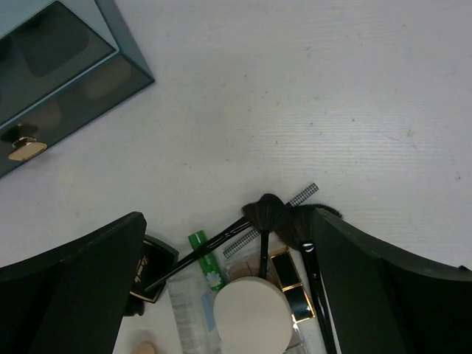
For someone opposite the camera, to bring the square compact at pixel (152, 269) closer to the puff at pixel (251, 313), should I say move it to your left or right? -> Left.
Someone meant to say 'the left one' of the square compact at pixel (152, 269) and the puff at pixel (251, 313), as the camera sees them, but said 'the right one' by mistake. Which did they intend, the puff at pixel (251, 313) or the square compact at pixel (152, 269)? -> The square compact.
